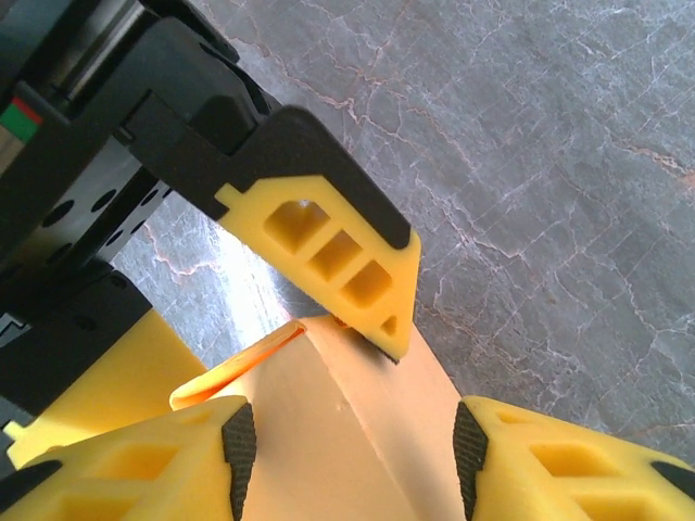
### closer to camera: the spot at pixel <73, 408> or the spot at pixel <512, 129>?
the spot at pixel <73, 408>

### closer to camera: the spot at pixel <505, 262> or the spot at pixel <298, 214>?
the spot at pixel <298, 214>

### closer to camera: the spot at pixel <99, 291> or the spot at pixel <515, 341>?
the spot at pixel <99, 291>

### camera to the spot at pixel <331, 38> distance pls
213 mm

